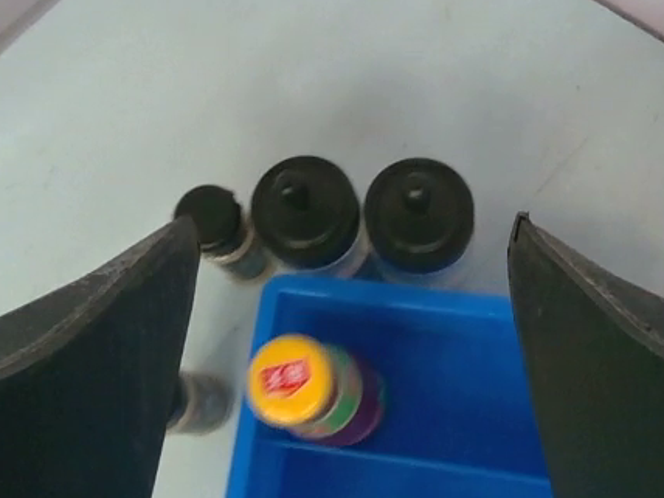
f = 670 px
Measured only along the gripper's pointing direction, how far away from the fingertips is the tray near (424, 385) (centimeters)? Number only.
7.7
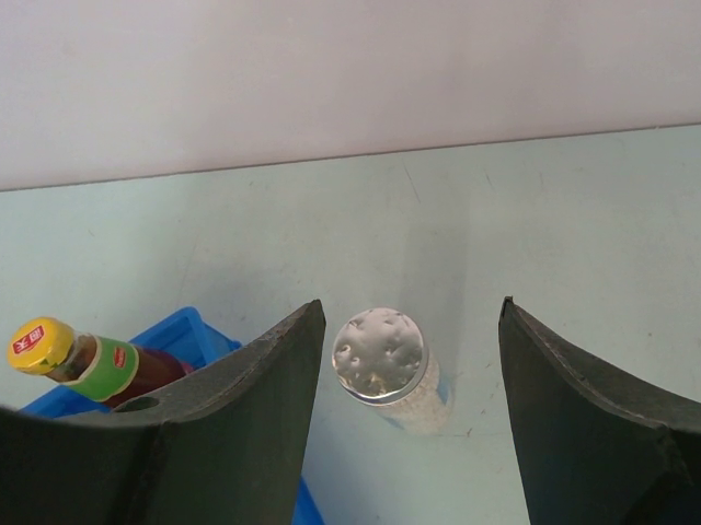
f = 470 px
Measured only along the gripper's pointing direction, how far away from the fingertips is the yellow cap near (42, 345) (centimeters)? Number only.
5.2
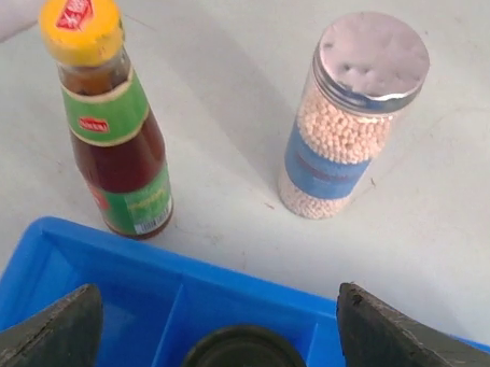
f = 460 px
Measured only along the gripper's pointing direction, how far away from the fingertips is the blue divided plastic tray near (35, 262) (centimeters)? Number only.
7.6
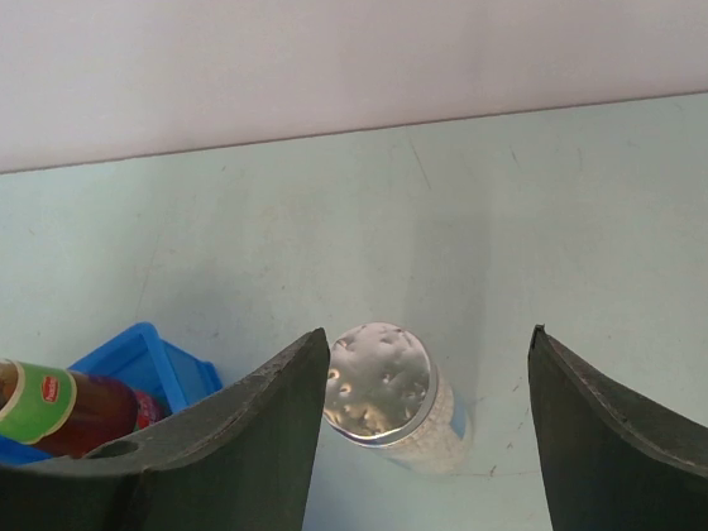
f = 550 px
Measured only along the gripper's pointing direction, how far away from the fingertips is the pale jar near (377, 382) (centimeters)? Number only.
4.3
